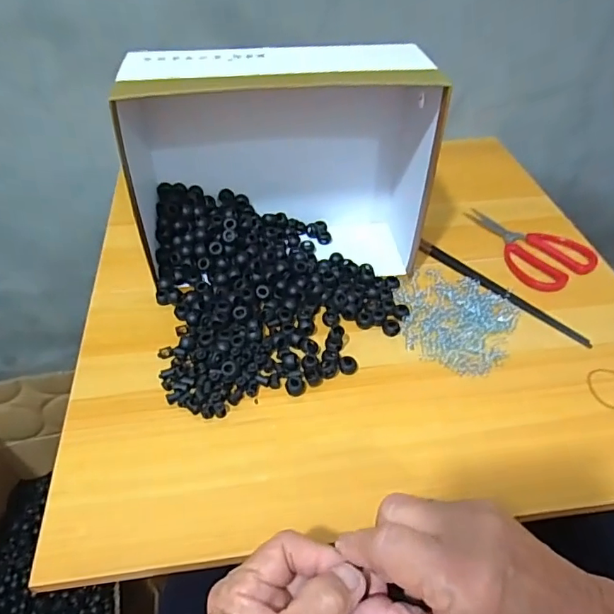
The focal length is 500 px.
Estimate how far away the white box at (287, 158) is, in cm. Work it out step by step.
Opposite edges: (112, 124), (446, 124)
Actual size across the line of sight: about 36.0 cm
Apparent size = 446 - 112 = 334 px
Distance from the camera = focal length * actual size / apparent size = 500 * 36.0 / 334 = 53.9 cm
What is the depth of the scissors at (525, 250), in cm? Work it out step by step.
Opposite edges: (466, 216), (598, 257)
Actual size across the line of sight: about 16.9 cm
Apparent size = sqrt((598 - 466)^2 + (257 - 216)^2) = 138 px
Distance from the camera = focal length * actual size / apparent size = 500 * 16.9 / 138 = 61.2 cm
